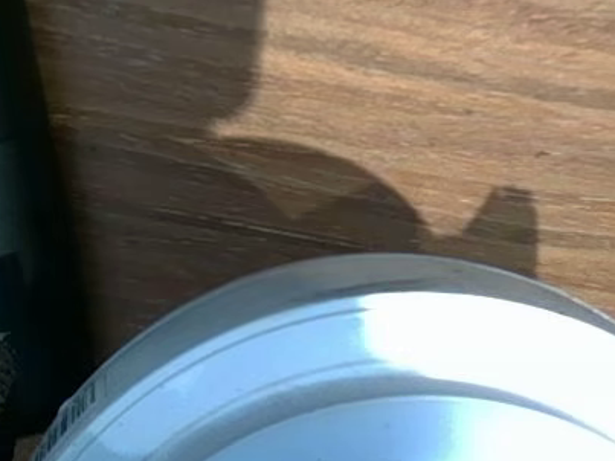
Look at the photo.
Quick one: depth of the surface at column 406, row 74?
6.5 inches
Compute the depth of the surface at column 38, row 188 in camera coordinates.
6.2 inches
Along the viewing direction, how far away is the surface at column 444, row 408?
2.7 inches
